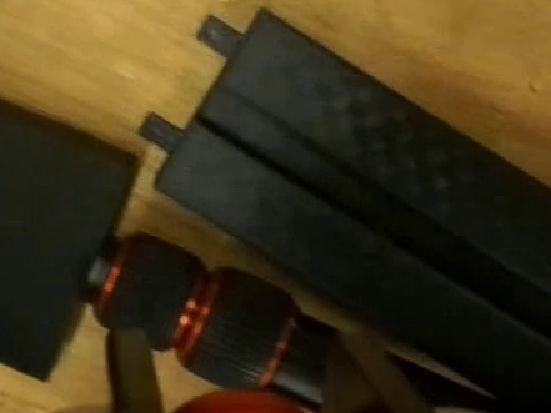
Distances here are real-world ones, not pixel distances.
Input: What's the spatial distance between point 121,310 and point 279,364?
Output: They're about 2.0 inches apart.
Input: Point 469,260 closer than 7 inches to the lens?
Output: No.
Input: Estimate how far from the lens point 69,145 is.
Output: The depth is 10.8 inches.
